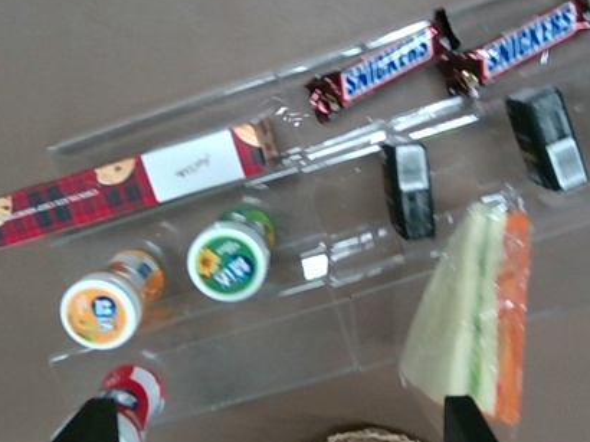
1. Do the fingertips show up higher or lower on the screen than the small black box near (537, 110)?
lower
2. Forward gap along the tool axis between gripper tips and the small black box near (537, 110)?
24.9 cm
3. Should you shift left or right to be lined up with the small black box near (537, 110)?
right
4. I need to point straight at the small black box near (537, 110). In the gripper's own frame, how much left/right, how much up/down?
16.0 cm right; 9.3 cm up
